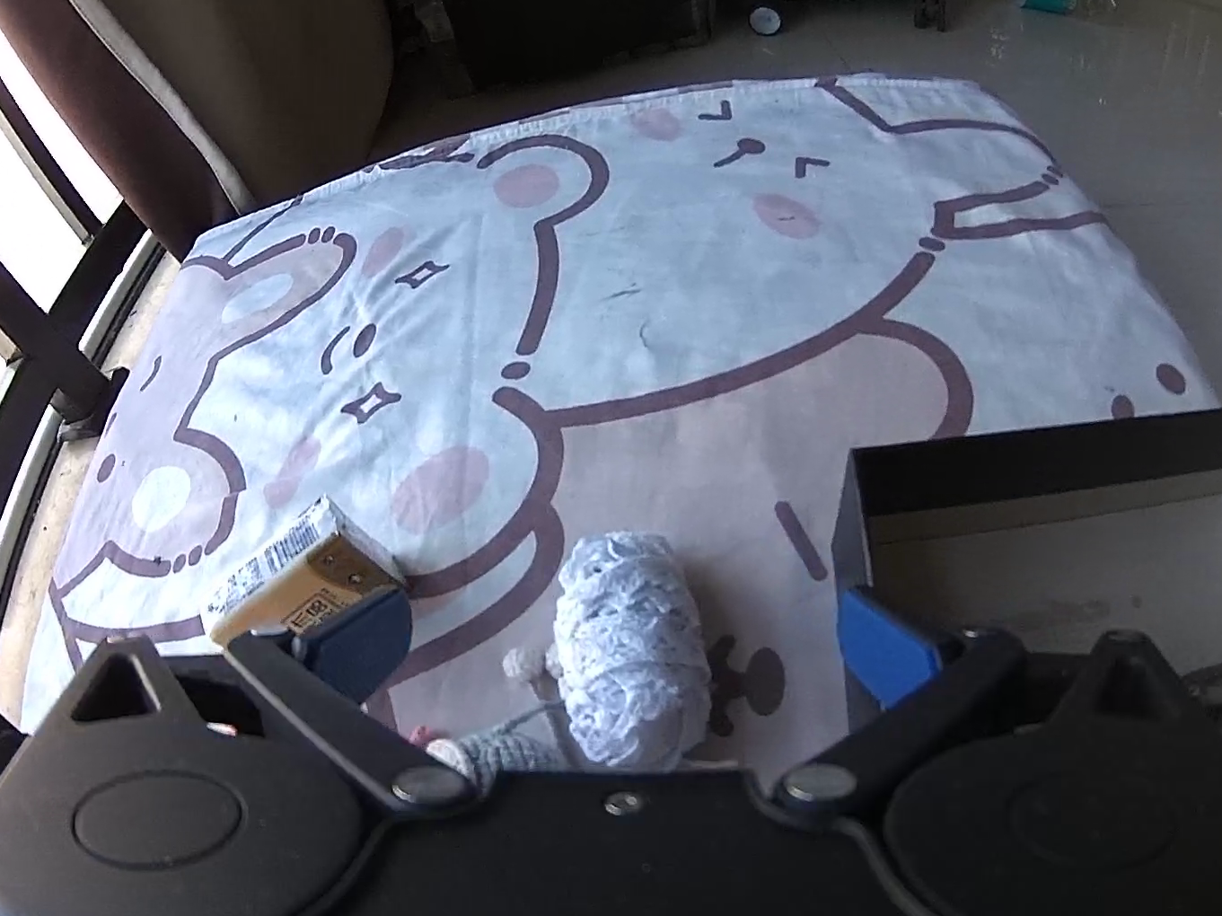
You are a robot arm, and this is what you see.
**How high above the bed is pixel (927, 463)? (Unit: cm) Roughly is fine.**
About 6 centimeters.

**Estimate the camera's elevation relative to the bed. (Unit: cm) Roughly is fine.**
About 23 centimeters.

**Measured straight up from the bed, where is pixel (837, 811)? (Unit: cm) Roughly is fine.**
About 17 centimeters.

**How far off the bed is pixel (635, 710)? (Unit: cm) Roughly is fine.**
About 4 centimeters.

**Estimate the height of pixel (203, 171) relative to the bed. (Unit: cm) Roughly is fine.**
About 5 centimeters.

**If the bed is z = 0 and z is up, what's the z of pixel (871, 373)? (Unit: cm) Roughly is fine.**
About 0 centimeters.

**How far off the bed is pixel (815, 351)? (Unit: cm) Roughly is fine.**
About 0 centimeters.

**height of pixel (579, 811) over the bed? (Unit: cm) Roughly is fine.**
About 17 centimeters.

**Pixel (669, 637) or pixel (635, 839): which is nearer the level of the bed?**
Pixel (669, 637).

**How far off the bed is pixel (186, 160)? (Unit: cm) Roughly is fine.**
About 7 centimeters.

